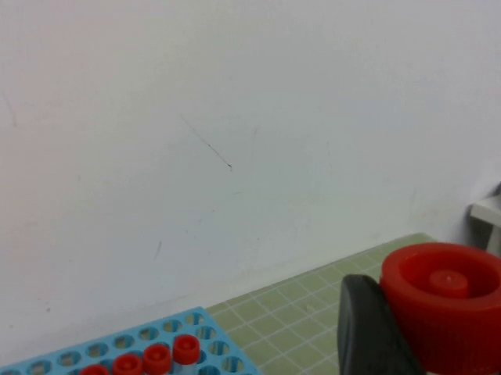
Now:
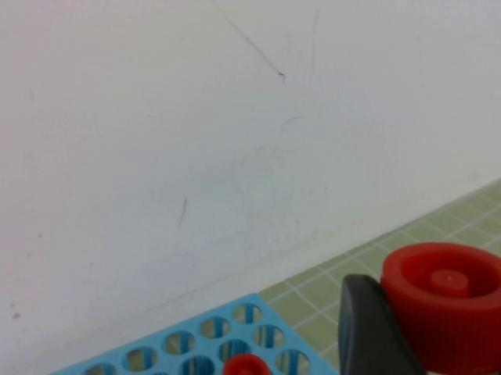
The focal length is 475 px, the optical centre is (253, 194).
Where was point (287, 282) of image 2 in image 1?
[226, 302]
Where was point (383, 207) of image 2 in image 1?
[301, 253]
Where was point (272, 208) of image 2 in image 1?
[218, 250]
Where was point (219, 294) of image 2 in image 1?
[177, 306]
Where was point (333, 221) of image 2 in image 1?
[262, 261]
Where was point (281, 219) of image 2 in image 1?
[224, 257]
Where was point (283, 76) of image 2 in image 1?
[231, 167]
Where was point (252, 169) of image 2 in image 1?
[206, 223]
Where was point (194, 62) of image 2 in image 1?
[174, 159]
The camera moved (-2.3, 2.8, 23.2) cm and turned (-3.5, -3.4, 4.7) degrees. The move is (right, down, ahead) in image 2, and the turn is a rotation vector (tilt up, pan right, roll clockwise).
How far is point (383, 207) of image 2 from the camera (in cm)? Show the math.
Same point in image 1: (301, 253)
Lens distortion: small
With the camera's turn undone = (301, 253) rotated by (3.5, 3.4, -4.7) degrees = (333, 219)
Disparity in x = 333 - 383 = -50 px
Pixels from centre = 333 - 253 = 80 px
Depth = (focal length * move right - pixels from centre * move ahead) / disparity = (475 * (-2.3) - 80 * 23.2) / (-50) = (-1092.5 - 1856) / (-50) = -2948.5 / (-50) = 59.0 cm
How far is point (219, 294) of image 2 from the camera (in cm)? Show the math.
Same point in image 1: (177, 306)
Lens distortion: small
With the camera's turn undone = (177, 306) rotated by (3.5, 3.4, -4.7) degrees = (214, 280)
Disparity in y = 280 - 294 = -14 px
Pixels from centre = 280 - 194 = 86 px
Depth = (focal length * move down - pixels from centre * move ahead) / disparity = (475 * 2.8 - 86 * 23.2) / (-14) = (1330 - 1995.2) / (-14) = -665.2 / (-14) = 47.5 cm
